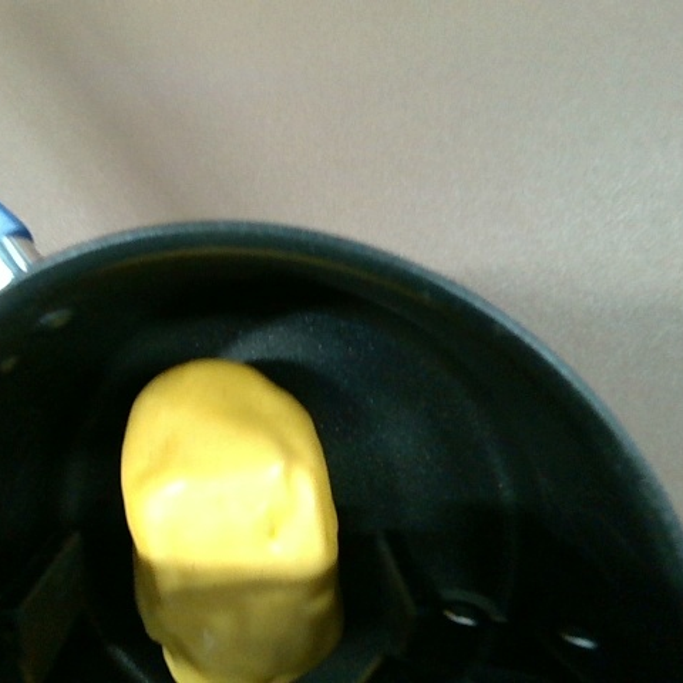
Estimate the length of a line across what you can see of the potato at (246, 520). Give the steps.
True size: about 5.0 cm
Opposite edges: (131, 535), (334, 509)
Apparent size = sqrt((334 - 131)^2 + (535 - 509)^2) = 205 px
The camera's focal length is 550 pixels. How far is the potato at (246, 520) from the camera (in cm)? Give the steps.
Distance = focal length * true size / apparent size = 550 * 5.0 / 205 = 13.4 cm
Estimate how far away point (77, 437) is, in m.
0.17
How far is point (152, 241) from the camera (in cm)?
9.4
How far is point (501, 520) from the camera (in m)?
0.16
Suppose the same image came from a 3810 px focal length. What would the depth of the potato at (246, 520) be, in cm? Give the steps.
Distance = focal length * true size / apparent size = 3810 * 5.0 / 205 = 92.9 cm
